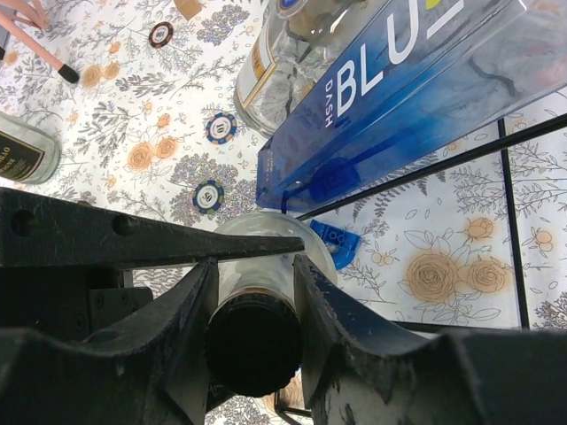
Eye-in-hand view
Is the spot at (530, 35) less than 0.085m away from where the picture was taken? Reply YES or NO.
NO

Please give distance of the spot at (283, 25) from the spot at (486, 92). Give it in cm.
It comes to 15.3cm.

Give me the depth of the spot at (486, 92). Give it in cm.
16.8cm from the camera.

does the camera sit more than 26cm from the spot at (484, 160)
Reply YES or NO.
YES

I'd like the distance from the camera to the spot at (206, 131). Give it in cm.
The camera is 45.1cm from the spot at (206, 131).

